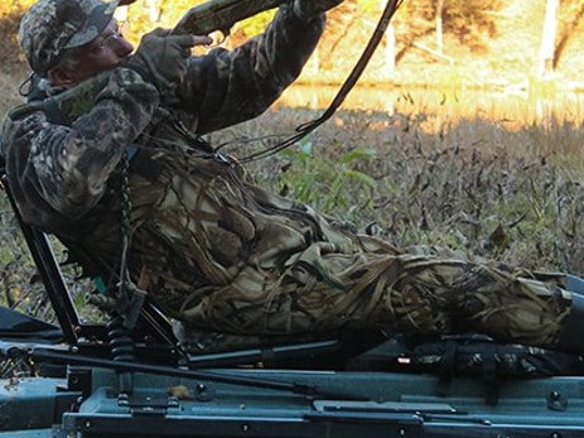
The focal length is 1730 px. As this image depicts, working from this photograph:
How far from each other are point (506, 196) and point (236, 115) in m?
5.12

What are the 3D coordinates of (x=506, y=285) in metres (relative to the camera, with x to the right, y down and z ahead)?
(0.70, 0.22, 5.71)

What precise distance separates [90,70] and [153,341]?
94cm

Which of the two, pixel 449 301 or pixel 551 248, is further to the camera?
pixel 551 248

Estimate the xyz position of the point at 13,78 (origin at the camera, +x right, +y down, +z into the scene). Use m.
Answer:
(-4.45, -2.23, 27.49)

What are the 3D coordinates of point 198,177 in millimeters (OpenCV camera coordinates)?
(-309, -138, 5719)

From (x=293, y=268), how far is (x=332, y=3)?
91 centimetres

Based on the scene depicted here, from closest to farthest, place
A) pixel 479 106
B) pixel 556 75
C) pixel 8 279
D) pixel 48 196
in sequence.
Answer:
pixel 48 196
pixel 8 279
pixel 479 106
pixel 556 75

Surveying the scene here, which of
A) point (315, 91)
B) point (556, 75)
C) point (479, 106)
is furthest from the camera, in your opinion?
point (556, 75)

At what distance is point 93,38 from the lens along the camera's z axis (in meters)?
5.69

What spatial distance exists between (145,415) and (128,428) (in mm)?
71

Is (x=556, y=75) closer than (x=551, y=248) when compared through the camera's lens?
No

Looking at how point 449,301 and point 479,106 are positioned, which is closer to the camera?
point 449,301

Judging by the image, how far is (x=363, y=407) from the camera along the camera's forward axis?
5513 mm

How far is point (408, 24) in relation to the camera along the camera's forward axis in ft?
152

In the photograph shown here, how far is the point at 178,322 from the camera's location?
19.7ft

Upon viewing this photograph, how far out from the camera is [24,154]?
5488mm

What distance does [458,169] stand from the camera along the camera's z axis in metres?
12.3

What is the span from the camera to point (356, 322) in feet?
18.9

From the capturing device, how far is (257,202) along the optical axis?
5.81 metres

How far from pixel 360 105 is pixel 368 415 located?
776 inches

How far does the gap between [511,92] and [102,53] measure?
3063cm

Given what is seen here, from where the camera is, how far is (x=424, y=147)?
14.5m
